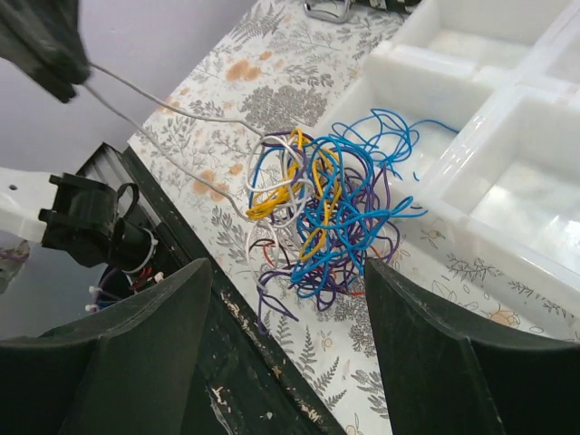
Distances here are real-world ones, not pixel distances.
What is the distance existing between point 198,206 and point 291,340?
0.24 metres

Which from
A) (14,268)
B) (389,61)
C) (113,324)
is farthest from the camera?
(14,268)

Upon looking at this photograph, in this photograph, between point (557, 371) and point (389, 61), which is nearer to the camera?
point (557, 371)

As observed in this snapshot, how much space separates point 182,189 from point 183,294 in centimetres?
44.1

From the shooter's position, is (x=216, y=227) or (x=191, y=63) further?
(x=191, y=63)

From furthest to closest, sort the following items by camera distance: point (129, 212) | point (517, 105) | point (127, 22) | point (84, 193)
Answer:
point (127, 22)
point (129, 212)
point (84, 193)
point (517, 105)

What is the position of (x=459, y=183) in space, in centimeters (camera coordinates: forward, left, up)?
(26.8, -12.9, 2.9)

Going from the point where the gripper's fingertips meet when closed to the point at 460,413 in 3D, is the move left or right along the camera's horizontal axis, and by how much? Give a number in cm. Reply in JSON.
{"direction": "right", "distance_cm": 3.4}

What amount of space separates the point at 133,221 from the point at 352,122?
35.6cm

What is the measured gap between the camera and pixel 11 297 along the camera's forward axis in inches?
24.73

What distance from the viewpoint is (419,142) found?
37.4 cm

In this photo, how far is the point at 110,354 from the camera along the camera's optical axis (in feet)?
0.22

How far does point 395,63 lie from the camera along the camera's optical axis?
33.7 centimetres

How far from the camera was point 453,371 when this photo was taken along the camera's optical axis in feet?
0.23

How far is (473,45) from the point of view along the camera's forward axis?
39.4 centimetres

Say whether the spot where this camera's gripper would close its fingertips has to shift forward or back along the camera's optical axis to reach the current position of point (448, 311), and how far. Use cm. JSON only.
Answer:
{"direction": "back", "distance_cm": 6.0}

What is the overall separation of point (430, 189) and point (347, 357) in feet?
0.53

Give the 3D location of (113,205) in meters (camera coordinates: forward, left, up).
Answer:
(0.424, 0.211, 0.019)

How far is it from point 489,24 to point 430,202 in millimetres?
255

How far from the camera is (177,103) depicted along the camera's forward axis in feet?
2.12

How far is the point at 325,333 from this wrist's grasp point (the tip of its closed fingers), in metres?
0.21

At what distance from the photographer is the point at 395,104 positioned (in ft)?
1.31

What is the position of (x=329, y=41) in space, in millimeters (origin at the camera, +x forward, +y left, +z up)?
(522, -58, 266)

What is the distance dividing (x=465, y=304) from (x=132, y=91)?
0.67 m

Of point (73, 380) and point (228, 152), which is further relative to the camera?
point (228, 152)

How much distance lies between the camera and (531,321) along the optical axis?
265 mm

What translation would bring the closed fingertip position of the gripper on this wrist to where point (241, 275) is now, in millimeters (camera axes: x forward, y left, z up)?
(261, 55, -42)
